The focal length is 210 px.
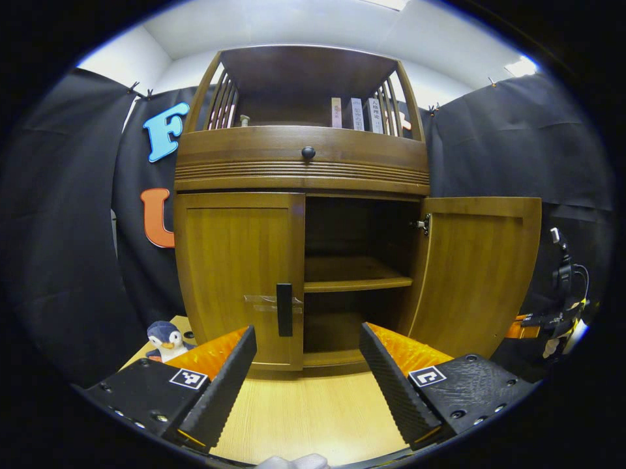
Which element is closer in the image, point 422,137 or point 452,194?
point 422,137

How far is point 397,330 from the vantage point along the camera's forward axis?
1.580 feet

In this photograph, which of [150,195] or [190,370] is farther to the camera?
[150,195]

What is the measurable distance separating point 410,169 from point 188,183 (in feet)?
1.494

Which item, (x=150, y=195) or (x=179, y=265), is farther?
(x=150, y=195)

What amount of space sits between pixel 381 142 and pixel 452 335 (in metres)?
0.461

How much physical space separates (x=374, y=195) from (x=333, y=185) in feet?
0.292

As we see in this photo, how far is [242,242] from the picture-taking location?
377mm

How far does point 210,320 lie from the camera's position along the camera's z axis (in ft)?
1.292

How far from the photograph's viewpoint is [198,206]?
35.2 centimetres

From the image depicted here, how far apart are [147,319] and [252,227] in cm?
98.0

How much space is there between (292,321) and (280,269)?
137 millimetres

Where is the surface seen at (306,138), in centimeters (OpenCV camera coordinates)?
(-1.3, -21.2, 36.6)

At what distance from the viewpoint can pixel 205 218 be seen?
360 millimetres

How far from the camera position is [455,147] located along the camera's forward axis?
0.877 meters

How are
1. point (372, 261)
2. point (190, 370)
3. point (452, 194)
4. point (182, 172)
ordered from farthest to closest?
point (452, 194), point (372, 261), point (182, 172), point (190, 370)

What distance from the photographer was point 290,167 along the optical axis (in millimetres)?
368

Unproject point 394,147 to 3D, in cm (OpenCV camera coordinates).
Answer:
(17.3, -21.1, 38.5)

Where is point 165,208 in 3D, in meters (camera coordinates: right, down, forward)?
(-0.625, -0.126, 0.723)

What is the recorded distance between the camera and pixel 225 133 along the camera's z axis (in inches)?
13.65

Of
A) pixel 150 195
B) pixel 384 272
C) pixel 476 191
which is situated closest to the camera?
pixel 384 272

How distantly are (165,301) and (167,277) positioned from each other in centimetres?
15.4

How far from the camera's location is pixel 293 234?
387 mm
